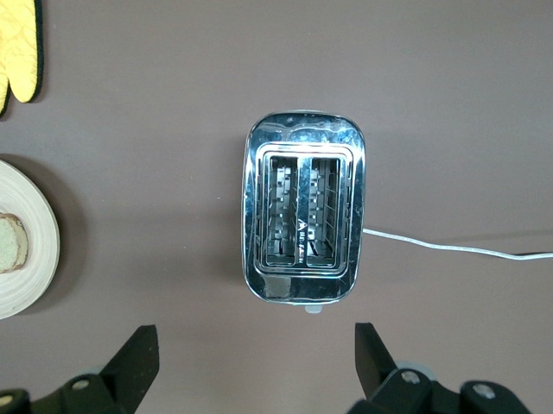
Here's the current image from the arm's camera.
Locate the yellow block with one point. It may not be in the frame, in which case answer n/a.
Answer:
n/a
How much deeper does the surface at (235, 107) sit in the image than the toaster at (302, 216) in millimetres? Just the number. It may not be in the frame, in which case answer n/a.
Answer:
164
